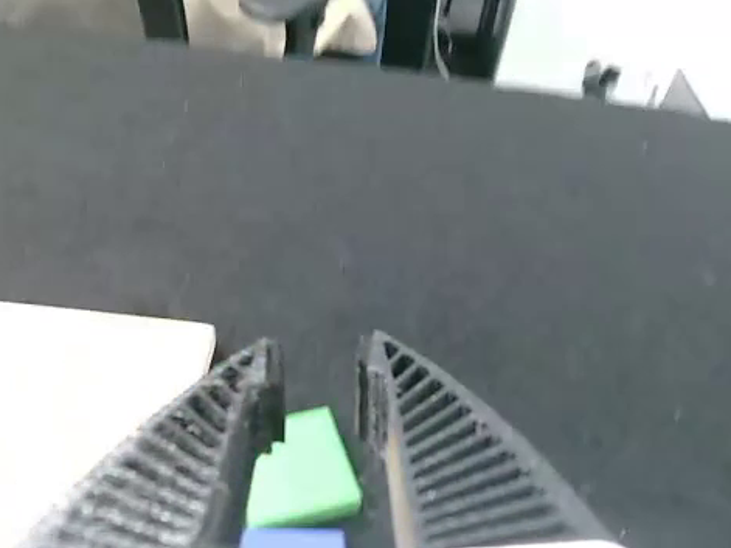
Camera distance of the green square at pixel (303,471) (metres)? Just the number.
0.219
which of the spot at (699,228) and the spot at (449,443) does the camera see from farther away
spot at (699,228)
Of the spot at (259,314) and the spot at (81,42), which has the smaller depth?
spot at (259,314)
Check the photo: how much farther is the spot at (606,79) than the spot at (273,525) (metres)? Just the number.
1.007
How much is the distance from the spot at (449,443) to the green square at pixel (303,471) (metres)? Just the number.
0.126
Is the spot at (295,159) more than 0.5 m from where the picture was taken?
No.
